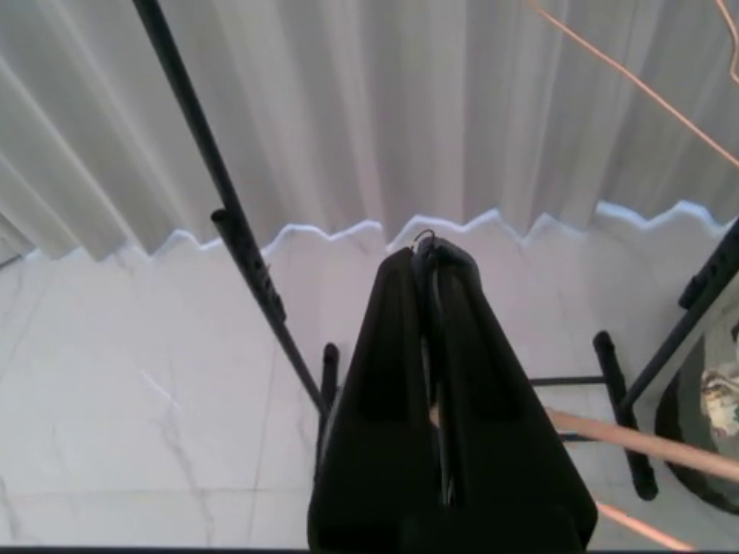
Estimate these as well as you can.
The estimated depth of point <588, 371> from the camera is 125.9 cm.
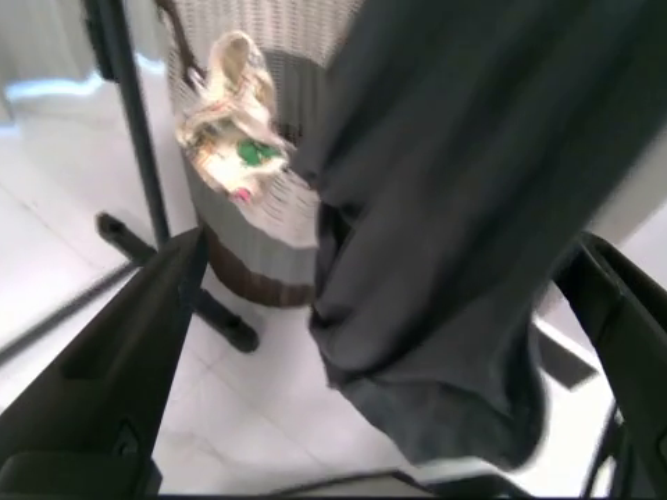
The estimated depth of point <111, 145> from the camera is 105.0 cm.
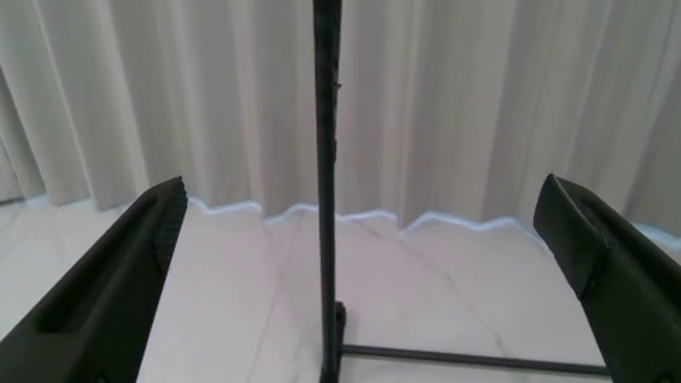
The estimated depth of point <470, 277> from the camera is 121.1 cm.
